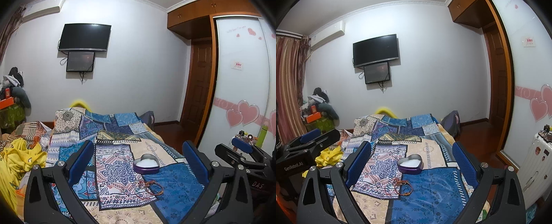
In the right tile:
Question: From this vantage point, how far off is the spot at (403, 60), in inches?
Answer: Depth: 58 inches.

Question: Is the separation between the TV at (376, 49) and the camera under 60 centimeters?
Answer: No

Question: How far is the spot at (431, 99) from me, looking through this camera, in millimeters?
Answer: Approximately 1670 millimeters.

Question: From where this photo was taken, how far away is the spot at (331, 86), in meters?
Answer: The depth is 1.48 meters.

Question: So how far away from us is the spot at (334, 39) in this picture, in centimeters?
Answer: Looks like 122 centimeters.

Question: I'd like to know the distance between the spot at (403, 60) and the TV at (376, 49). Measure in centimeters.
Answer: The distance is about 45 centimeters.

